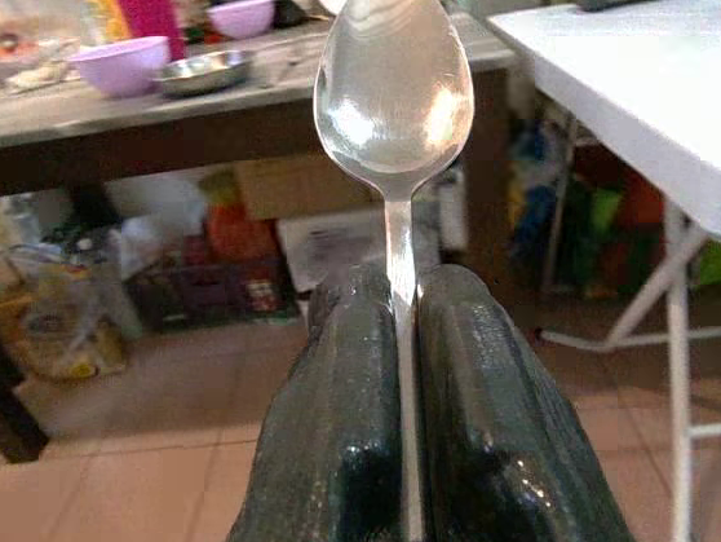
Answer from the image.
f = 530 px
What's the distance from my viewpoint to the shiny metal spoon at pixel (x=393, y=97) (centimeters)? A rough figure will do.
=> About 12 centimeters.
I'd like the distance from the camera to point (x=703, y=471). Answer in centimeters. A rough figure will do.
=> 88 centimeters.
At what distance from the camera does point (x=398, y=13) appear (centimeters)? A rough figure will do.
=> Its depth is about 13 centimeters.
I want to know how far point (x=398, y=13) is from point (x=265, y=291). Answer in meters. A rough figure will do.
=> Around 1.30 meters.
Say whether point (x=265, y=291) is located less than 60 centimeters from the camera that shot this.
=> no
